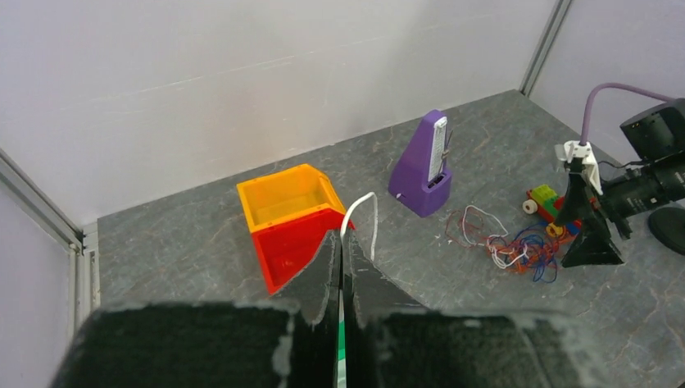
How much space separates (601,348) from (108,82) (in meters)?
0.88

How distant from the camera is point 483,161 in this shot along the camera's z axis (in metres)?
0.82

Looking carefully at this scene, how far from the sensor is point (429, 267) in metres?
0.63

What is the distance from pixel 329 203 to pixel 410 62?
1.257 ft

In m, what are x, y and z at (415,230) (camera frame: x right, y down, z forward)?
(0.143, 0.070, 0.688)

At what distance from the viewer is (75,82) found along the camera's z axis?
54.4cm

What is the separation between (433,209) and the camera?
71.5 centimetres

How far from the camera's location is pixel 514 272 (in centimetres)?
62.6

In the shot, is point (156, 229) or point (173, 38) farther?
point (156, 229)

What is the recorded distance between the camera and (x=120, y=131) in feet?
2.04

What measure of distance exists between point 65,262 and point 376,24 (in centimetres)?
75.6

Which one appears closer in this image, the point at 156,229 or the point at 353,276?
the point at 353,276

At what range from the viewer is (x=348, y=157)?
82.4 centimetres

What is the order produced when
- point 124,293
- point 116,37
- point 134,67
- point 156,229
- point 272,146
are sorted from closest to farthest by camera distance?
point 116,37 → point 134,67 → point 124,293 → point 156,229 → point 272,146

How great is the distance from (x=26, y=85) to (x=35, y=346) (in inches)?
15.06

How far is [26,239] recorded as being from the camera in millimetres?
588

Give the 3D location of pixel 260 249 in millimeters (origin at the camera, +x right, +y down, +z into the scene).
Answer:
(-132, 90, 570)

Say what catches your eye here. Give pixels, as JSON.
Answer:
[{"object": "white cable", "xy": [375, 225]}]
